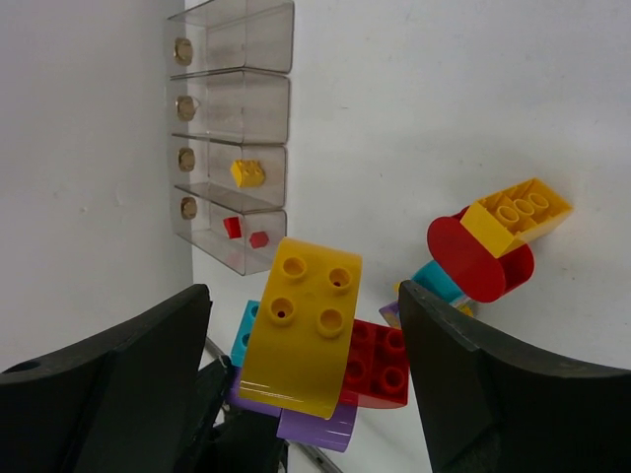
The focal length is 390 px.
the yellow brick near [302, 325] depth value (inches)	5
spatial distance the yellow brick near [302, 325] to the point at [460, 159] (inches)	9
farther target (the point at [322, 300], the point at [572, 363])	point at [322, 300]
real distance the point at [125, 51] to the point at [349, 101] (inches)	20
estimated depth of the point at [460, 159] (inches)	12
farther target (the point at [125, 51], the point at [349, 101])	point at [125, 51]
